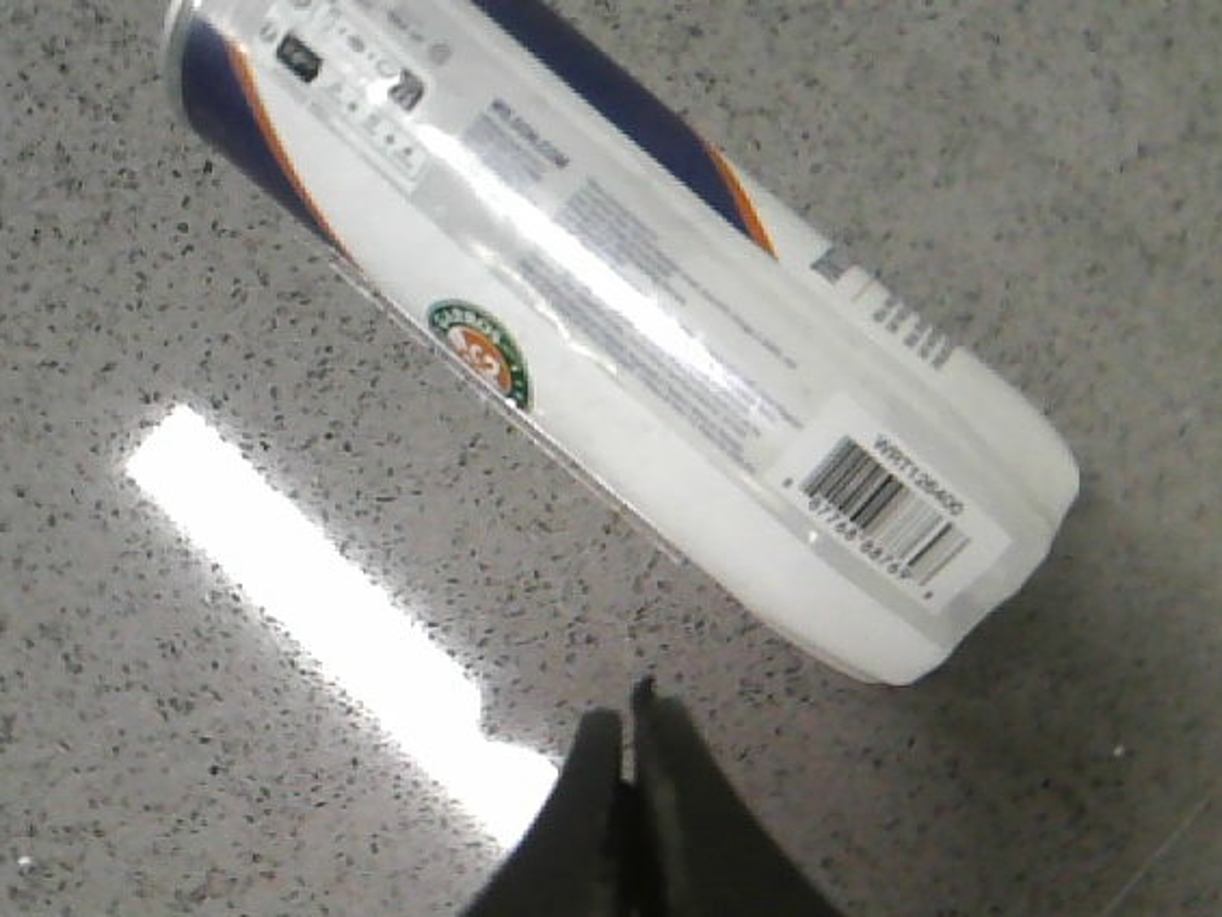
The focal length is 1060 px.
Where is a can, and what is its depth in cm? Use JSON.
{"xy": [682, 340], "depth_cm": 19.6}
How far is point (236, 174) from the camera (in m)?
0.287
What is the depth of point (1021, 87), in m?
0.287
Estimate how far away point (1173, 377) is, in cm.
28.0
